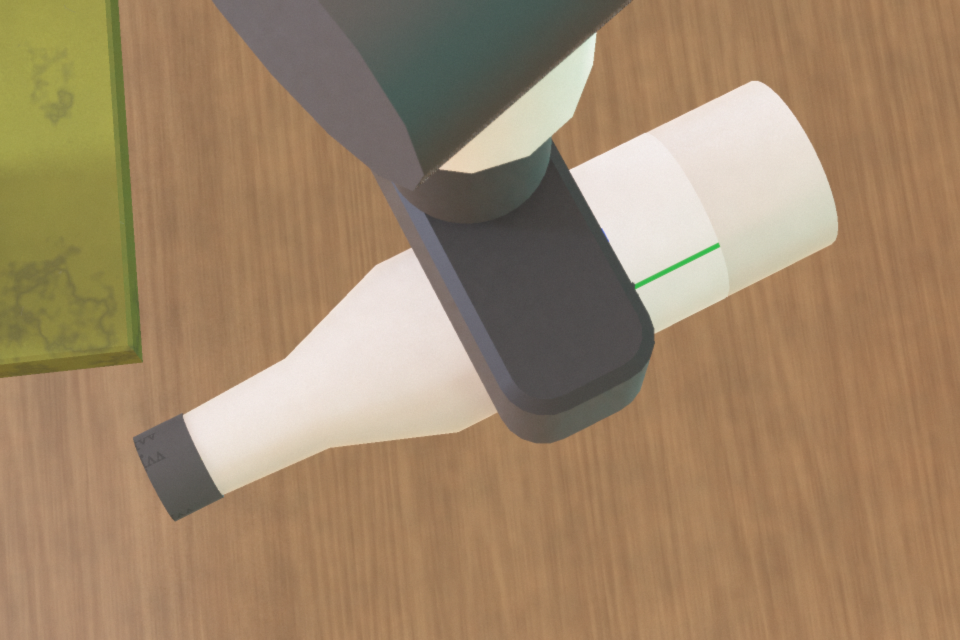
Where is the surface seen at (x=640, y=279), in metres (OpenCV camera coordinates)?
(0.050, -0.013, 0.568)

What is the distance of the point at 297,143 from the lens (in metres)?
1.777

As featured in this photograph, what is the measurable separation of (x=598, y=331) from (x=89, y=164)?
1.473ft

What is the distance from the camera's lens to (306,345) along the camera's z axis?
57.6 cm

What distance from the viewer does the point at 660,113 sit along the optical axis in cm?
178.6

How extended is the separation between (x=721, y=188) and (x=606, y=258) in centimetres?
14.9

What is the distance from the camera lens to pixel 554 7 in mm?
292

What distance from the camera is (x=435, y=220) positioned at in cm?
43.4

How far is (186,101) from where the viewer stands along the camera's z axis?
70.37 inches

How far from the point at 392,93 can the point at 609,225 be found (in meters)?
0.291

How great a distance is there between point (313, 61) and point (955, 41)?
1.600 meters

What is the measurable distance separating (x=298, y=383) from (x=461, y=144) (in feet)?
0.902

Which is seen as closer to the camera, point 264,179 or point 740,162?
point 740,162

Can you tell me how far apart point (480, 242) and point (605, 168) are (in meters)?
0.156

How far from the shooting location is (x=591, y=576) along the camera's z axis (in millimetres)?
1671

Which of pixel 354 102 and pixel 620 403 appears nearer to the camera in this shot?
pixel 354 102

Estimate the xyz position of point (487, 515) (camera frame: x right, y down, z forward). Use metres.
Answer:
(0.007, 0.181, 1.685)

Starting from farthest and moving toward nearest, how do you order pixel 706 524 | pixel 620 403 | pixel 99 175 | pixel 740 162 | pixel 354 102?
pixel 706 524 > pixel 99 175 > pixel 740 162 > pixel 620 403 > pixel 354 102

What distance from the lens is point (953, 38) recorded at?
1.807m

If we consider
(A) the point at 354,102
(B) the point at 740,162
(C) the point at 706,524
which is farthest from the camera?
(C) the point at 706,524

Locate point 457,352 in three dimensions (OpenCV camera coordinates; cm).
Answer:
(-0.7, 1.0, 56.0)

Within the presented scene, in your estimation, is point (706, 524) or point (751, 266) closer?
point (751, 266)

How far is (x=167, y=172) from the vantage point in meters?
1.769
